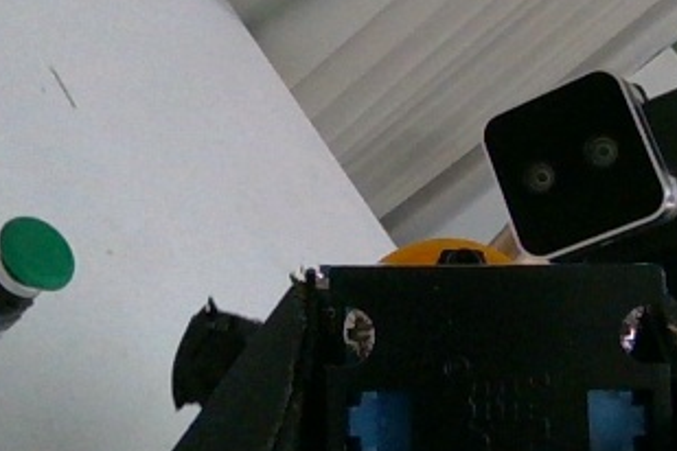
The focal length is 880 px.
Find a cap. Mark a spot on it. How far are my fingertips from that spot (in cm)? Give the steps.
Where the fingertips would meet: at (468, 285), depth ≈ 10.2 cm
Cap: at (36, 255), depth ≈ 38.7 cm
Forward = object depth - fingertip depth = 38.7 - 10.2 = 28.5 cm
Right of the fingertips ≈ -16.7 cm
Down from the fingertips ≈ 4.7 cm
Straight-line distance = sqrt(forward^2 + right^2 + down^2) = sqrt(28.5^2 + (-16.7)^2 + 4.7^2) = 33.4 cm
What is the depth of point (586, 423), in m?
0.080
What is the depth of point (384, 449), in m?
0.080
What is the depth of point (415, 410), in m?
0.081
